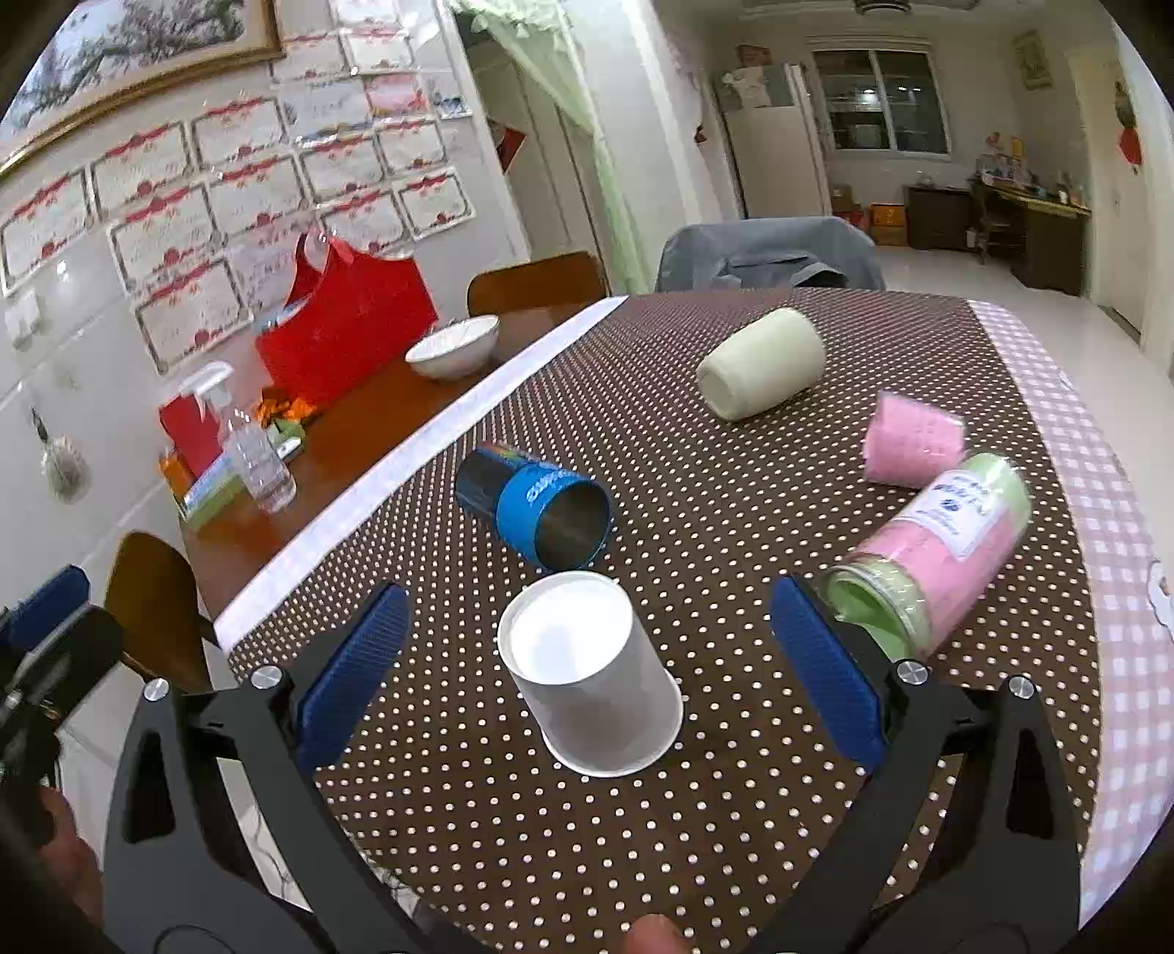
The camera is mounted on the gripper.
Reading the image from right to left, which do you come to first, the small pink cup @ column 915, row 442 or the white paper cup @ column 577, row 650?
the small pink cup
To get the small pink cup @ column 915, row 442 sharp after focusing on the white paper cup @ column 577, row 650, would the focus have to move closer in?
no
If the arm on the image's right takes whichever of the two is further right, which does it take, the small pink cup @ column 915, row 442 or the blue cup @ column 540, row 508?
the small pink cup
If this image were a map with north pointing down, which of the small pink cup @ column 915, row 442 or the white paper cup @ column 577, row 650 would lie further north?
the white paper cup
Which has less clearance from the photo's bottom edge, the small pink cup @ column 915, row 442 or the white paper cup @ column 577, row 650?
the white paper cup
